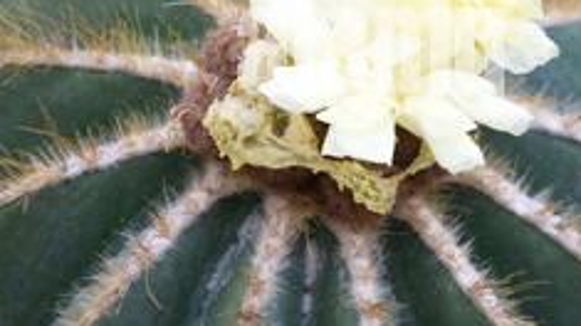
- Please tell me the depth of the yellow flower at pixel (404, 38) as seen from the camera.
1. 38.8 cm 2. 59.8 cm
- 1. 38.8 cm
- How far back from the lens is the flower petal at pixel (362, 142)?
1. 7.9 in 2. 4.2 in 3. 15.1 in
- 3. 15.1 in
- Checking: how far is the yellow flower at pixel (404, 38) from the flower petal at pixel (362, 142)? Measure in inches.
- 0.7 in
